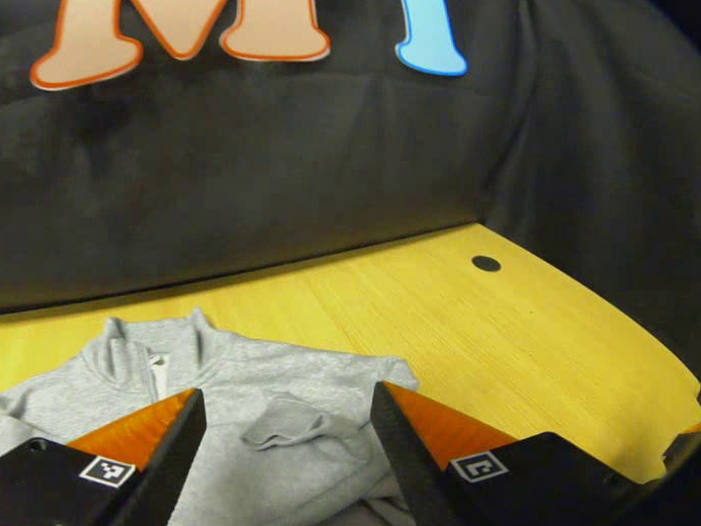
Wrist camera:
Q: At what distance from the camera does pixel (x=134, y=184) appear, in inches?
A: 12.1 inches
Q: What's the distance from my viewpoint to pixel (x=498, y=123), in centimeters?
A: 54.7 centimeters
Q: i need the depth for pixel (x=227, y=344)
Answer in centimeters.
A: 32.1 centimeters
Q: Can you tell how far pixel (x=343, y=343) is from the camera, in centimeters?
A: 36.6 centimeters
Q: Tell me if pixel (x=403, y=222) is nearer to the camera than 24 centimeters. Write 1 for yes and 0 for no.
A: 0
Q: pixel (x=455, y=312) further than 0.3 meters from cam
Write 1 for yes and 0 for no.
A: 1
